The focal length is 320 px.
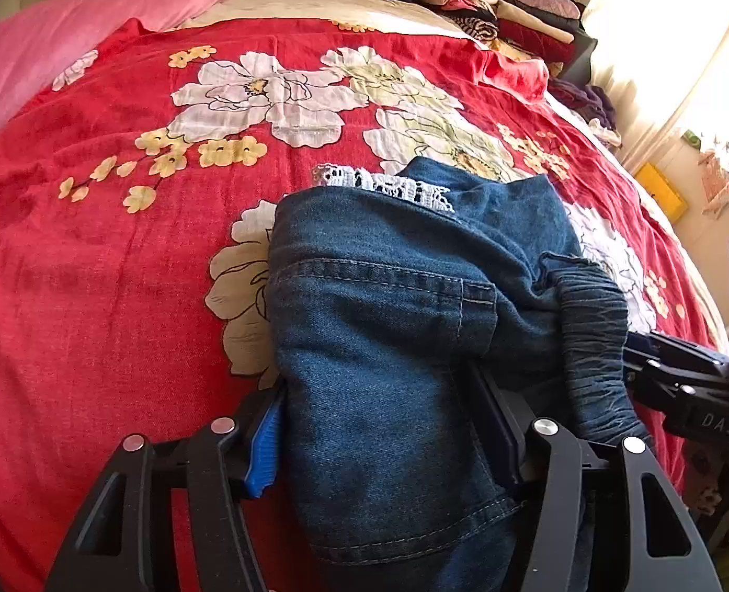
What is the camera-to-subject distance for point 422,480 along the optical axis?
86 mm

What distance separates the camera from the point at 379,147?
0.20 metres

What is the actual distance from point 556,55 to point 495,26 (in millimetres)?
408

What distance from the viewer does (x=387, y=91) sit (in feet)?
0.86

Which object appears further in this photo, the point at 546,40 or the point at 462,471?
the point at 546,40

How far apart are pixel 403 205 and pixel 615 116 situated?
1.79 meters

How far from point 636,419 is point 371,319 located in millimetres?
107

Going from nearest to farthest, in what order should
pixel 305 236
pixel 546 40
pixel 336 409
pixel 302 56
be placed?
1. pixel 336 409
2. pixel 305 236
3. pixel 302 56
4. pixel 546 40

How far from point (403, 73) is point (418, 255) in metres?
0.31

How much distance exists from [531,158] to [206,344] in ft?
1.07

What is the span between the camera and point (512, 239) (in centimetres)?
15.0

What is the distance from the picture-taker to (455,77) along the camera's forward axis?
35.3 centimetres

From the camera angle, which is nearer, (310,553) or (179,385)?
(310,553)

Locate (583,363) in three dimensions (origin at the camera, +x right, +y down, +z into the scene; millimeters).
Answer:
(78, 25, 95)

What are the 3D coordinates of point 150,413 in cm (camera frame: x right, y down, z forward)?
(-8.1, 4.4, 9.6)

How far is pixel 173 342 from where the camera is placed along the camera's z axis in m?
0.11

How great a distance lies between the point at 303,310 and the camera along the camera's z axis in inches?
3.84

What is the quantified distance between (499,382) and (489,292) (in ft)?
0.10

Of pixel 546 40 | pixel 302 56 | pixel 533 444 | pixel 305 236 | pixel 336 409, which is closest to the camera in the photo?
pixel 533 444

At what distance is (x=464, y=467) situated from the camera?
0.295ft

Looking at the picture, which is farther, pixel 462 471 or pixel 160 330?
pixel 160 330

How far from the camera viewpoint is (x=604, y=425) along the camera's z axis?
0.271ft

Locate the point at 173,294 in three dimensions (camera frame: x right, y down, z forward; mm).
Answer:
(-82, 0, 122)
